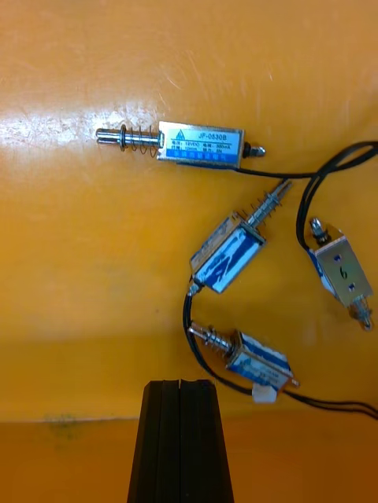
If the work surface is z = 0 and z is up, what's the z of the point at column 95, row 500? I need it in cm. 3.8cm.
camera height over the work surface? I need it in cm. 13.0cm.
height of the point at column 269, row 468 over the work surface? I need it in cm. 2.8cm.
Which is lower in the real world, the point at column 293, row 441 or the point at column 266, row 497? The point at column 293, row 441.
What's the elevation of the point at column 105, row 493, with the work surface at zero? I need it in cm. 3.6cm.
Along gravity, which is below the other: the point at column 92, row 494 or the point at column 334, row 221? The point at column 334, row 221.
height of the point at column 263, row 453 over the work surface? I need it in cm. 2.1cm.
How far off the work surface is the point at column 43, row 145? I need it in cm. 0.0cm.
